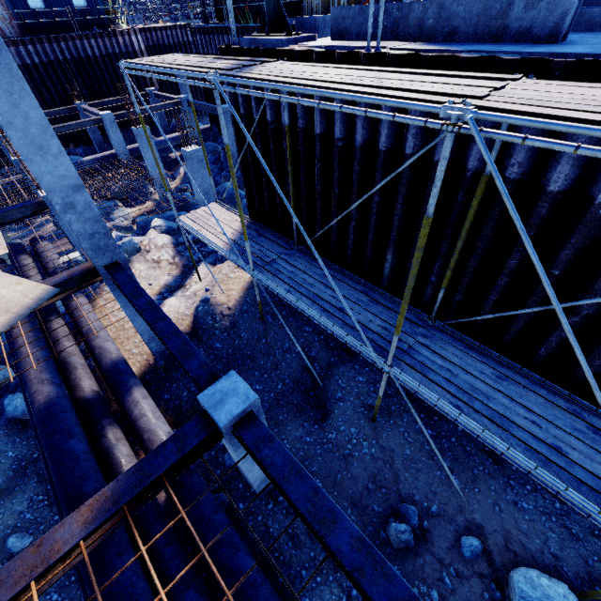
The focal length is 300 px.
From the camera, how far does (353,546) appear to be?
9.83 feet

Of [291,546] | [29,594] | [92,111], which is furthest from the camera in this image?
[92,111]

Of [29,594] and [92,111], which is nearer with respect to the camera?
[29,594]

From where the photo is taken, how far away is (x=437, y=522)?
18.4 feet

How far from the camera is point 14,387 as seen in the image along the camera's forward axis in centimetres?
943

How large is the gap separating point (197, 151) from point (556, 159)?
11.6 metres

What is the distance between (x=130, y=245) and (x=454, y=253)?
482 inches

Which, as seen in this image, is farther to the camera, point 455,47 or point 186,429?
point 455,47

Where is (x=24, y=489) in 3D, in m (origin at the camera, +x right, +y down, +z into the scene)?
(-7.01, 4.81, 7.64)

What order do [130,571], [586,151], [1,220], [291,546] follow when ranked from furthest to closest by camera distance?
[1,220]
[291,546]
[130,571]
[586,151]

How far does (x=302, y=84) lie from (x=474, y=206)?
2872mm

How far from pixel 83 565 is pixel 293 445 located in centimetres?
402

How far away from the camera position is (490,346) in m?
5.62

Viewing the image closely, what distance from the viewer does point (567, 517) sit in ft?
18.0

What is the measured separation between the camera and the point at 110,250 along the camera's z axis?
658 centimetres

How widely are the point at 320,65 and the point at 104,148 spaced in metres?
23.7

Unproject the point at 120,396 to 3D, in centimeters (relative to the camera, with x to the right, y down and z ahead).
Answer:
(-439, 235, 734)

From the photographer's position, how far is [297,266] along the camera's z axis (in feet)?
24.9

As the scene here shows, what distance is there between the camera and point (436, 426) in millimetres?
6730

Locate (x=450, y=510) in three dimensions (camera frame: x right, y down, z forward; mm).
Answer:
(2837, 3975, 5691)

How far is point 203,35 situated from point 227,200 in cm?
1188

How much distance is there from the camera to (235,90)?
14.9ft

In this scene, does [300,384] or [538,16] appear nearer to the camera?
[538,16]
